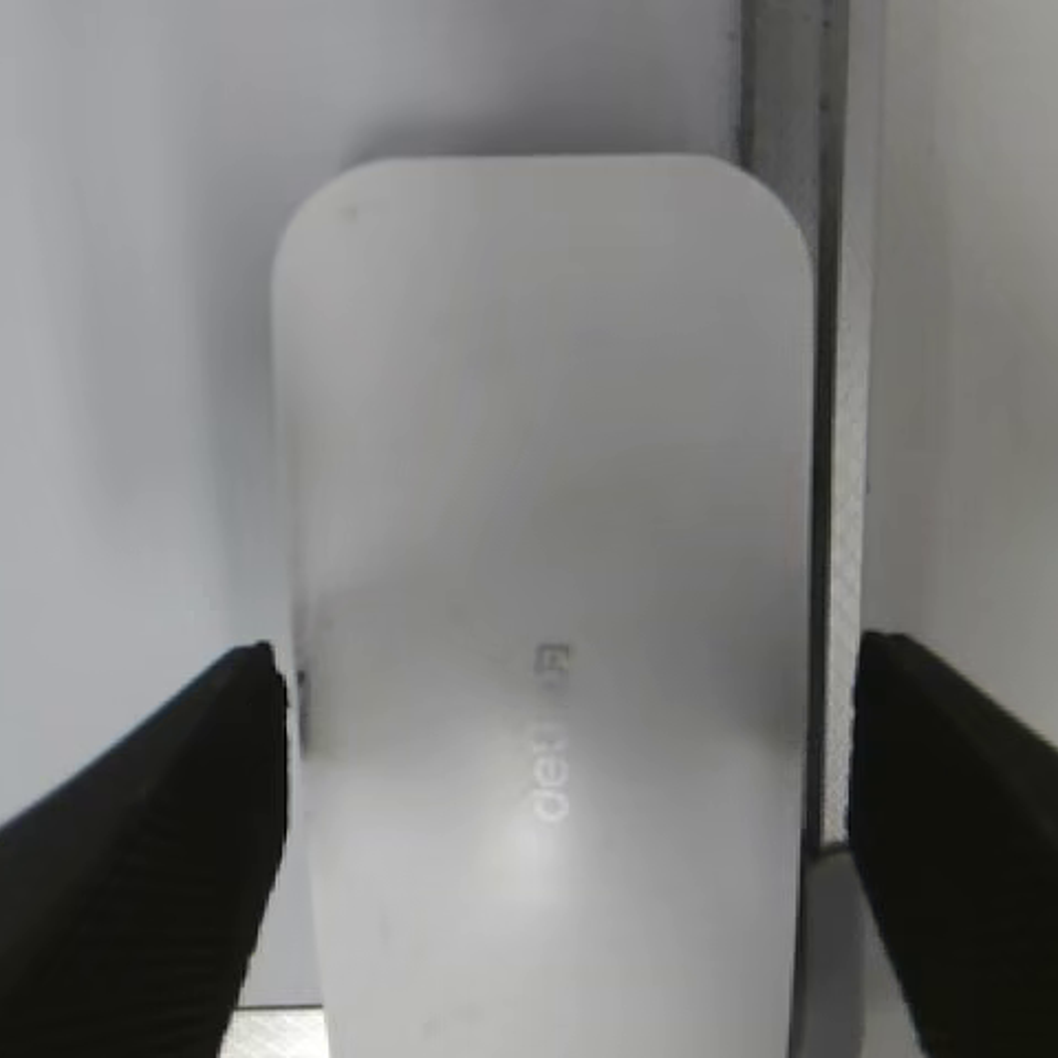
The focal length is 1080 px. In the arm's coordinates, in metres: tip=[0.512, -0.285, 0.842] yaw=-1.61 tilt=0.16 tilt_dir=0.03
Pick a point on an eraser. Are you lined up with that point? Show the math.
Eraser: pixel (549, 598)
Where the gripper would land: (562, 665)
Offset right in the picture ≈ -0.001 m
Offset up in the picture ≈ 0.009 m
Picture right, in the arm's axes = (cos(yaw), sin(yaw)) = (cos(-1.61), sin(-1.61)) = (-0.039, -0.999)
Picture up, in the arm's axes = (-sin(yaw), cos(yaw)) = (0.999, -0.039)
Move = offset right × picture right + offset up × picture up = -0.001 × (-0.039, -0.999) + 0.009 × (0.999, -0.039) = (0.009, 0.001) m
Target = tip + move = (0.512, -0.285) + (0.009, 0.001) = (0.521, -0.284) m
Length of the move = √(0.009² + 0.001²) = 0.009 m
Lined up (within 0.02 m)? 0.009 < 0.02, so yes
